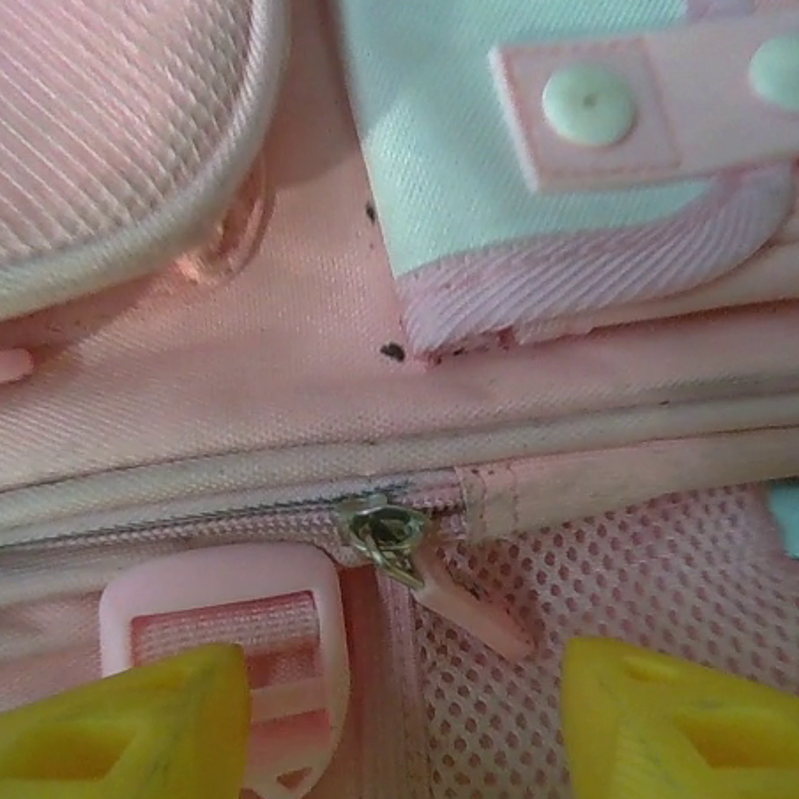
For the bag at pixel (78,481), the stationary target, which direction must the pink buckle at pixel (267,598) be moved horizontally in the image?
Left
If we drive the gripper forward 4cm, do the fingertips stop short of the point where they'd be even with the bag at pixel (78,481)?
No
